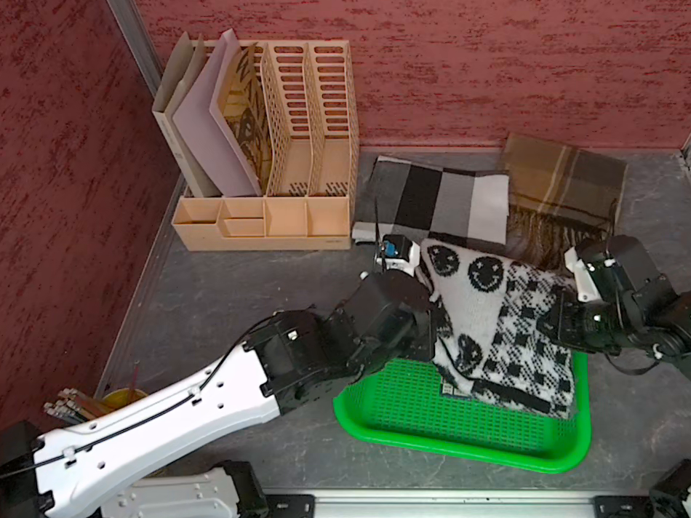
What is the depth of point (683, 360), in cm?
50.6
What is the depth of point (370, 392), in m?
0.874
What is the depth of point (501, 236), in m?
1.060
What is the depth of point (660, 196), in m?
1.162
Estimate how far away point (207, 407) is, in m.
0.448
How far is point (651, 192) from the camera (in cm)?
116.1
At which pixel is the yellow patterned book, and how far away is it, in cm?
(242, 110), 101.2 cm
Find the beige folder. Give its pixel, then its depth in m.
(197, 184), 0.993 m
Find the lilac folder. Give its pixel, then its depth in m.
(222, 166), 1.012 m
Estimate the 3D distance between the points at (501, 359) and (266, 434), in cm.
39.9
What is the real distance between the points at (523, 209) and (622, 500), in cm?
54.2
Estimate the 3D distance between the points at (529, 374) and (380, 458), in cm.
27.9
